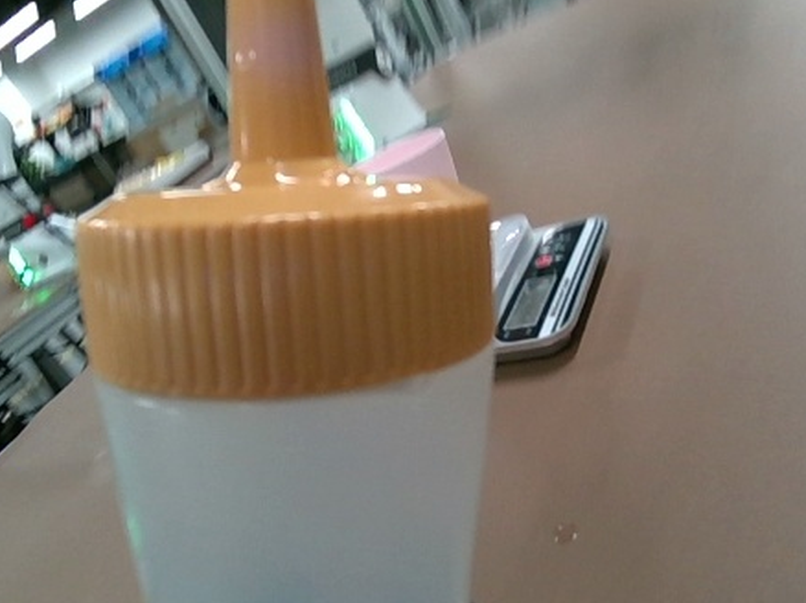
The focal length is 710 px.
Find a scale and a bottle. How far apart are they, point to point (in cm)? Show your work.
Scale: pixel (543, 267), depth ≈ 47.9 cm
Bottle: pixel (289, 313), depth ≈ 7.1 cm
Offset in the image plane ≈ 11.0 cm
Depth offset = 47.9 − 7.1 = 40.8 cm
Straight-line distance = √(offset in the image plane² + depth offset²) = √(11.0² + 40.8²) = 42.3 cm
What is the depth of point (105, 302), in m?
0.077
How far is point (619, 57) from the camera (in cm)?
92.5
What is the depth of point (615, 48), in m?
0.973
